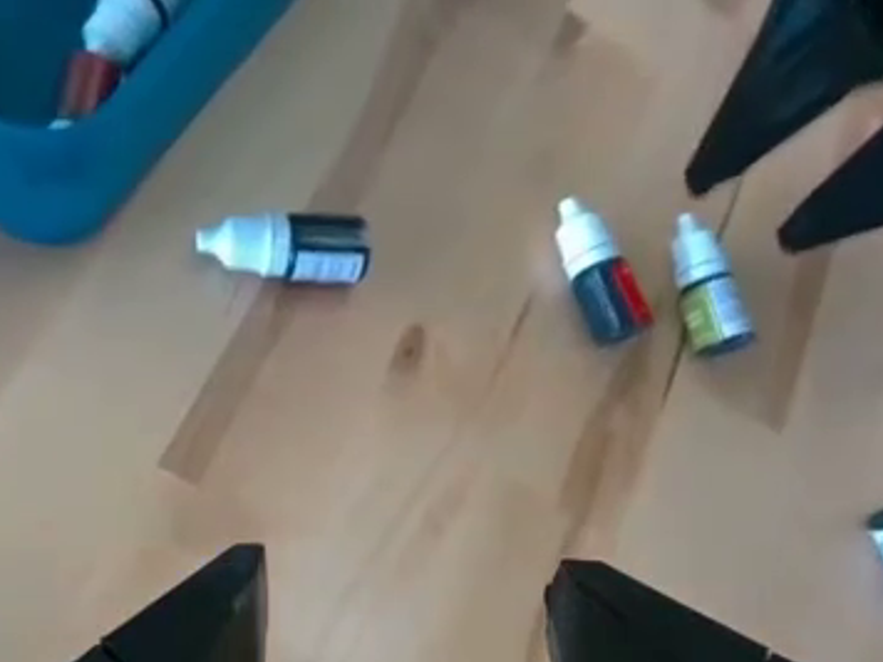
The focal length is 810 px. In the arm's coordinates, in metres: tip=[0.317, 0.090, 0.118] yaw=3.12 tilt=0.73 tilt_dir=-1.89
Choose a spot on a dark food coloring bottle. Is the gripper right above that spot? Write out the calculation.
Dark food coloring bottle: at (276, 246)
Spot straight below the gripper: (273, 653)
Gap right in the picture ≈ -0.006 m
Gap up in the picture ≈ 0.107 m
Picture right, in the arm's axes = (cos(yaw), sin(yaw)) = (cos(3.12), sin(3.12)) = (-1.000, 0.022)
Picture up, in the arm's axes = (-sin(yaw), cos(yaw)) = (-0.022, -1.000)
Move = gap right · picture right + gap up · picture up = -0.006 · (-1.000, 0.022) + 0.107 · (-0.022, -1.000) = (0.004, -0.107) m
New position = tip + move = (0.317, 0.090) + (0.004, -0.107) = (0.321, -0.017) m
Distance to move = √(0.004² + (-0.107)²) = 0.107 m
Lined up (within 0.02 m)? 0.107 ≥ 0.02, so no
